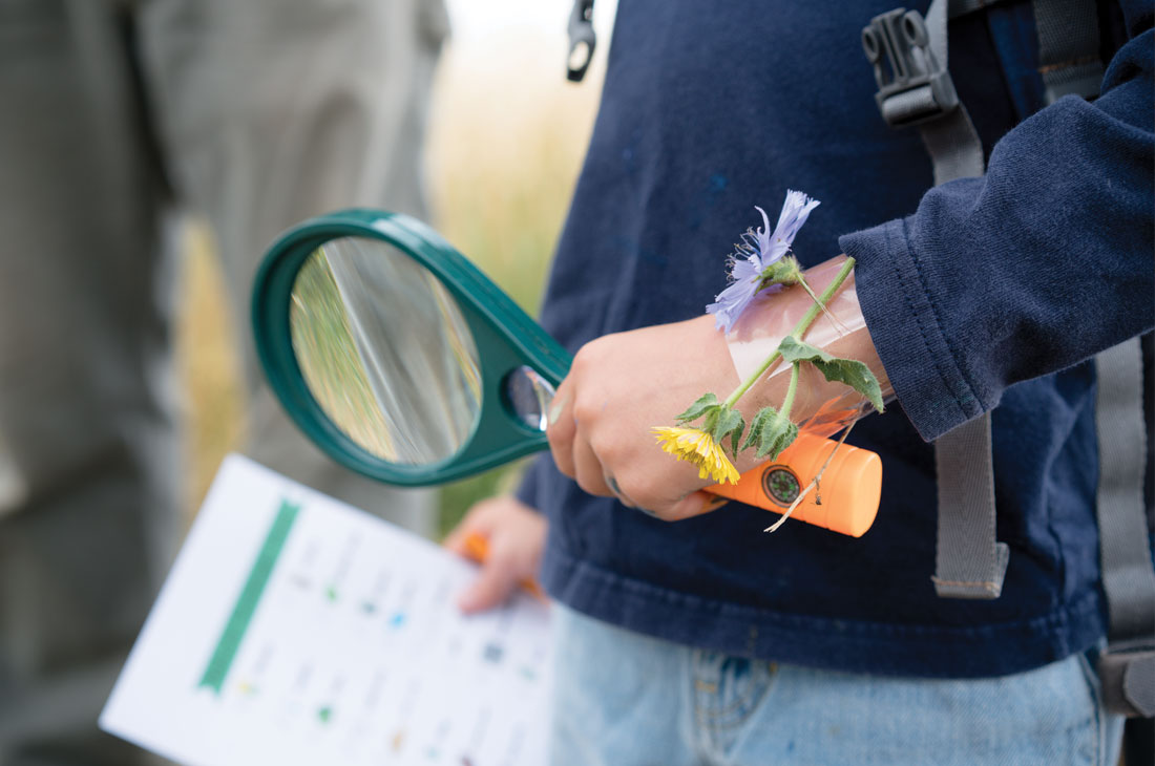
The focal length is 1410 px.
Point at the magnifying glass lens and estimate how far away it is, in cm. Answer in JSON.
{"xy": [385, 352], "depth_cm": 46.7}
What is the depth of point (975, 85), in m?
0.394
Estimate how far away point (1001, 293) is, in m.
0.337
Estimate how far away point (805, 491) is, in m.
0.339
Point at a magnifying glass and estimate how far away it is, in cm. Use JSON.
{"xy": [455, 366], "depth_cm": 45.9}
